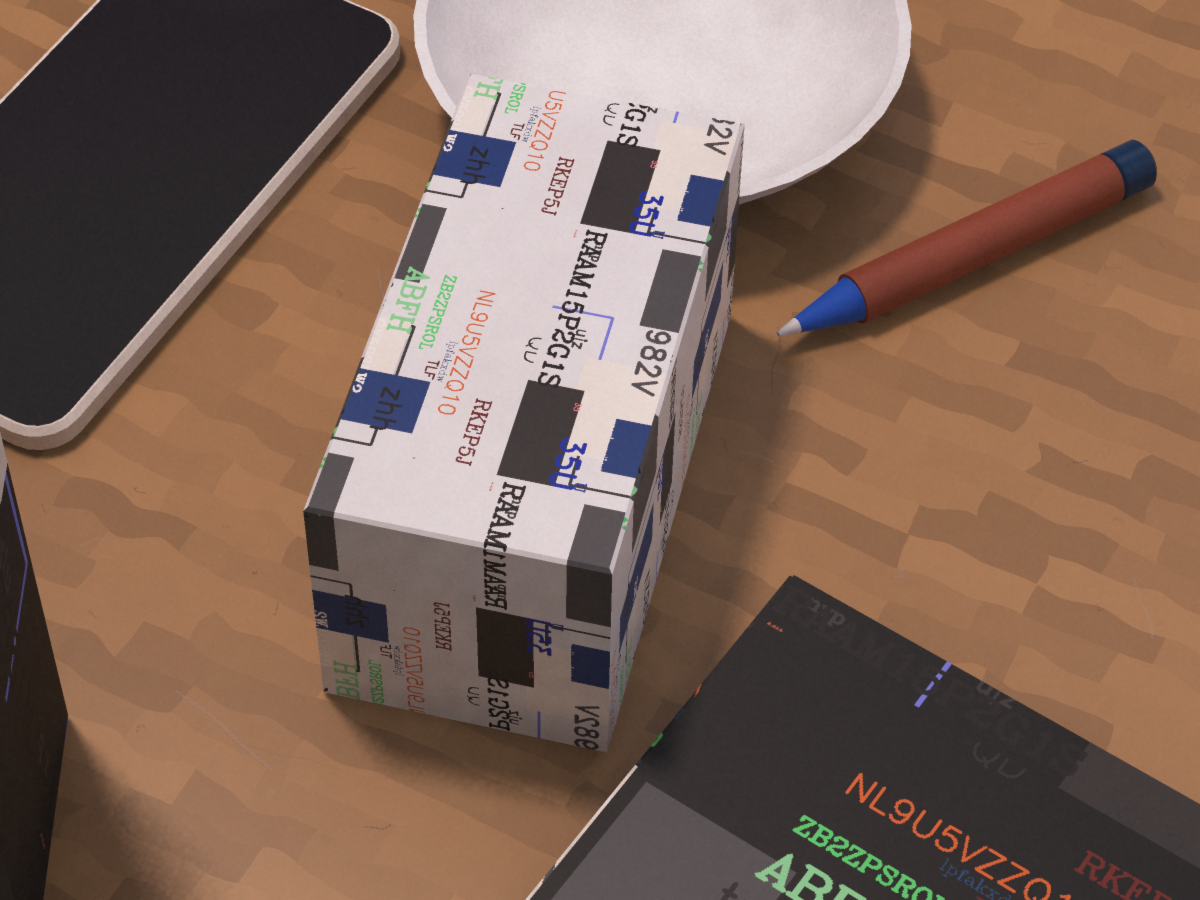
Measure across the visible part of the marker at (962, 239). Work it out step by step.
True size: about 1.3 cm
Opposite edges: (954, 222), (976, 269)
Size in pixels = sqrt((976 - 954)^2 + (269 - 222)^2) = 52 px
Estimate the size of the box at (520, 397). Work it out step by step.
True size: about 14.2 cm
Opposite edges: (432, 714), (605, 99)
Size in pixels = sqrt((605 - 432)^2 + (714 - 99)^2) = 639 px
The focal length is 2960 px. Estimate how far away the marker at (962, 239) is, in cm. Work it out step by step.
Depth = focal length * true size / size in pixels = 2960 * 1.3 / 52 = 74.0 cm
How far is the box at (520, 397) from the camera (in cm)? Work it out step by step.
Depth = focal length * true size / size in pixels = 2960 * 14.2 / 639 = 65.8 cm
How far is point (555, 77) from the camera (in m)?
0.754
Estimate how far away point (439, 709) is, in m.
0.637
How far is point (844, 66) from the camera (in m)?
0.745
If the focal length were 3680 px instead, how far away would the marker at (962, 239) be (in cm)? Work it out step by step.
Depth = focal length * true size / size in pixels = 3680 * 1.3 / 52 = 92.0 cm
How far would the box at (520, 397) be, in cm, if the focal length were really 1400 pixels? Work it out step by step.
Depth = focal length * true size / size in pixels = 1400 * 14.2 / 639 = 31.1 cm
